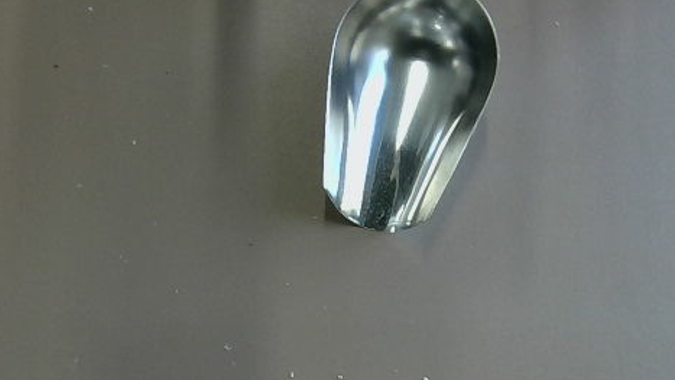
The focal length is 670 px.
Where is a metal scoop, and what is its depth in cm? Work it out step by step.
Position in the image: (414, 45)
Opposite edges: (330, 76), (489, 89)
Size in pixels = √((489 − 330)² + (89 − 76)²) = 160 px
Real size ≈ 9.3 cm
Depth = focal length × real size / size in pixels = 670 × 9.3 / 160 = 38.9 cm
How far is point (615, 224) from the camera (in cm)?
41.7
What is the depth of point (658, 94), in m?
0.428
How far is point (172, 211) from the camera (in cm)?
40.9
